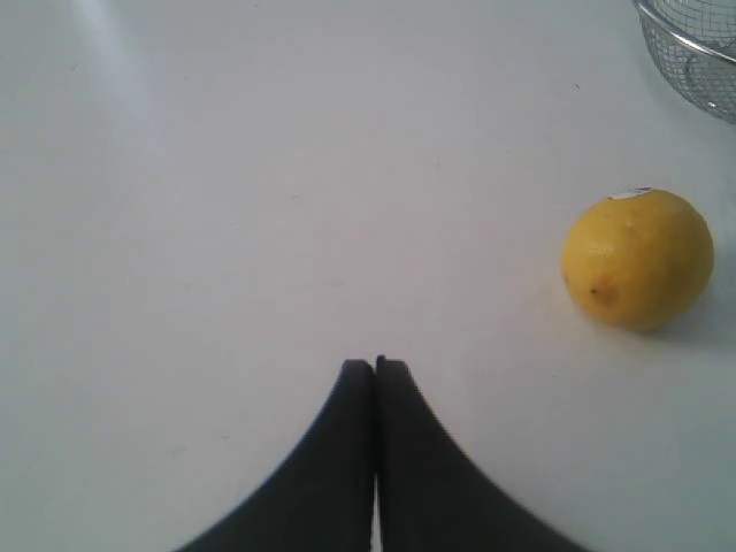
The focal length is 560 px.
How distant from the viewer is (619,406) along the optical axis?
22.9 cm

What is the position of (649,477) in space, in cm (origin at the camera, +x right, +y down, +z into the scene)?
(10.4, 8.3, 21.0)

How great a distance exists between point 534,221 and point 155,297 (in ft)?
0.644

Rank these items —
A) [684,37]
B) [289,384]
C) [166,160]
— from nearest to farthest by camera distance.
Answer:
[289,384] < [684,37] < [166,160]

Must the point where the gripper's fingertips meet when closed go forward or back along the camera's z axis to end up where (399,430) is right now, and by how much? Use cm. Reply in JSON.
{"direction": "back", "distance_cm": 3.2}

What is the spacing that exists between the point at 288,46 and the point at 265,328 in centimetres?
25.9

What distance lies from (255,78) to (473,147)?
168 millimetres

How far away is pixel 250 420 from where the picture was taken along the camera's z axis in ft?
0.760

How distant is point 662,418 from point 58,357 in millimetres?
257

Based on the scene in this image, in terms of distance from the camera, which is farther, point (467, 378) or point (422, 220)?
point (422, 220)

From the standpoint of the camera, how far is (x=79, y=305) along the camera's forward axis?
0.276 metres

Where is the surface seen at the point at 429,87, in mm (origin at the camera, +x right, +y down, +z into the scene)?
(43, -111, 388)

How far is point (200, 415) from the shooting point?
0.234m

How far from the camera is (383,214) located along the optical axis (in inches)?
12.14

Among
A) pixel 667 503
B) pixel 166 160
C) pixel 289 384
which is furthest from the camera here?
pixel 166 160

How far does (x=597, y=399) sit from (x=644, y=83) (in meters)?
0.244

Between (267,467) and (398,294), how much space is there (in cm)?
9.7

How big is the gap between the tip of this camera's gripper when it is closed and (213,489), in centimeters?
12.6

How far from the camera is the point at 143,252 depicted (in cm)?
29.8

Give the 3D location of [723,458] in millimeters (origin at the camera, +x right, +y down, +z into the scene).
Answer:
(133, 78, 213)

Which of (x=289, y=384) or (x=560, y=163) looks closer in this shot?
(x=289, y=384)

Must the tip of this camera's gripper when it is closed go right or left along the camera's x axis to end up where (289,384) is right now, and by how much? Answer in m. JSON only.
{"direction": "left", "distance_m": 0.034}

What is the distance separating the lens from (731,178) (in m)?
0.315

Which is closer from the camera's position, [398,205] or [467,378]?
[467,378]

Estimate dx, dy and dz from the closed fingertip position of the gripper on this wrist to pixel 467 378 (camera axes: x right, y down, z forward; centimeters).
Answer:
(4.1, 2.2, 12.0)

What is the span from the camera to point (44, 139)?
0.368m

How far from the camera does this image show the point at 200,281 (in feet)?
0.927
